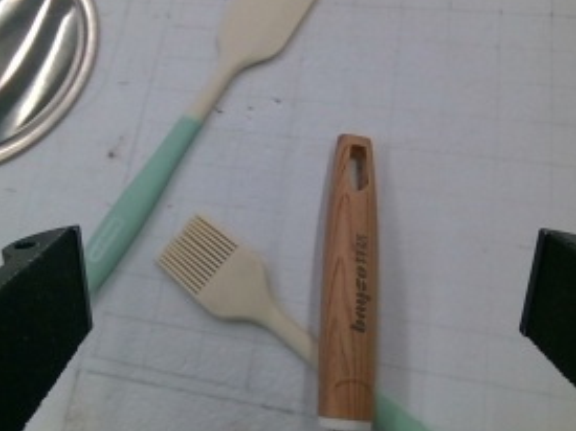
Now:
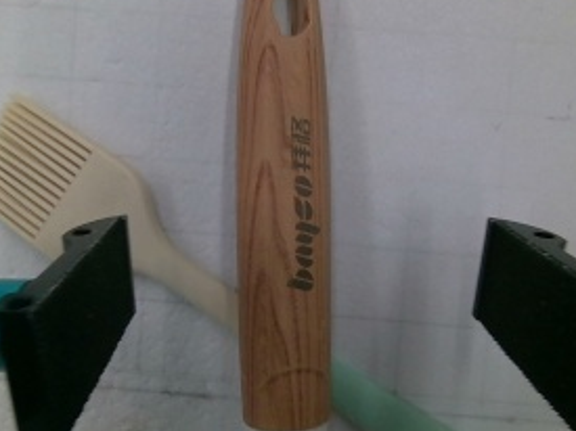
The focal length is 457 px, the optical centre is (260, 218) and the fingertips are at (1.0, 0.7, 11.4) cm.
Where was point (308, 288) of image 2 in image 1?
[362, 331]
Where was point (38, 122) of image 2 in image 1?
[208, 227]
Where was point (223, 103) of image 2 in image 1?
[315, 225]
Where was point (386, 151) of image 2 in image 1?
[414, 260]
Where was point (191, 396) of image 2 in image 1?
[280, 410]
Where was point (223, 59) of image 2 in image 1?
[317, 200]
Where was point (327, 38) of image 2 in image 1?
[379, 192]
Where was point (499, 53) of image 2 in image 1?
[484, 206]
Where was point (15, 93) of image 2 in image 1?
[196, 211]
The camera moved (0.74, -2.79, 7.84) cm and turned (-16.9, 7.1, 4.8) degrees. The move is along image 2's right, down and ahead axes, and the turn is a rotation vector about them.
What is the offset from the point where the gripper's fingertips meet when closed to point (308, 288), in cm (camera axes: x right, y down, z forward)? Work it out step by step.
Match in image 1: (362, 331)
Lens distortion: small
Without the rotation = (362, 331) rotated by (16.9, -7.1, -4.8) degrees = (305, 187)
Parallax in y = 187 - 288 = -101 px
Pixels from centre = 187 - 218 = -31 px
Depth = (focal length * move down - pixels from centre * move ahead) / parallax = (457 * (-2.79) - (-31) * 7.84) / (-101) = (-1275.03 - (-243.04)) / (-101) = -1031.99 / (-101) = 10.2 cm
Right of the camera = (x - centre x) * depth / focal length = (308 - 260) * 10.2 / 457 = 1.1 cm
Down from the camera = (y - centre y) * depth / focal length = (288 - 218) * 10.2 / 457 = 1.6 cm
From the fingertips = (right, down, depth) - fingertips = (1.1, 1.6, 10.2) - (1.0, 0.7, 11.4) = (0.1, 0.9, -1.2) cm
Between the fingers? yes
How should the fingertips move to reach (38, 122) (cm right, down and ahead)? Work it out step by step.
Match in image 1: (208, 227)
Lens distortion: small
Without the rotation = (208, 227) rotated by (16.9, -7.1, -4.8) degrees = (141, 95)
Parallax in x = 141 - 38 = 103 px
Pixels from centre = 141 - 260 = -119 px
Depth = (focal length * move right - pixels from centre * move ahead) / parallax = (457 * 0.74 - (-119) * 7.84) / 103 = (338.18 - (-932.96)) / 103 = 1271.14 / 103 = 12.3 cm
Right of the camera = (x - centre x) * depth / focal length = (38 - 260) * 12.3 / 457 = -6.0 cm
Down from the camera = (y - centre y) * depth / focal length = (122 - 218) * 12.3 / 457 = -2.6 cm
From the fingertips = (right, down, depth) - fingertips = (-6.0, -2.6, 12.3) - (1.0, 0.7, 11.4) = (-7.0, -3.3, 0.9) cm
Between the fingers? no
